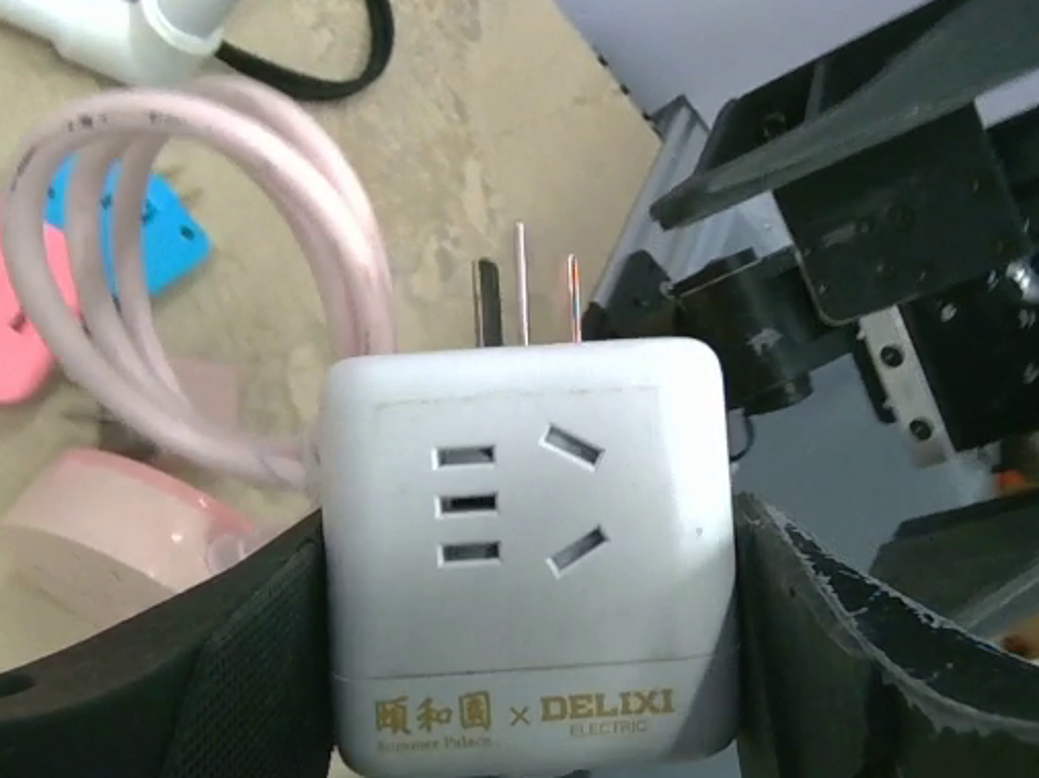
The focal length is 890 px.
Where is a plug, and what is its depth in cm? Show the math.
Position in the image: (526, 462)
Opposite edges: (516, 347), (542, 775)
Size in the image = sqrt((542 - 516)**2 + (775 - 347)**2) = 429 px
True size ~ 5.6 cm
Distance from the camera = focal length * true size / size in the image = 890 * 5.6 / 429 = 11.6 cm
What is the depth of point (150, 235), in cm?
35.6
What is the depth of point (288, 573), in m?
0.104
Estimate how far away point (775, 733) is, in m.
0.102
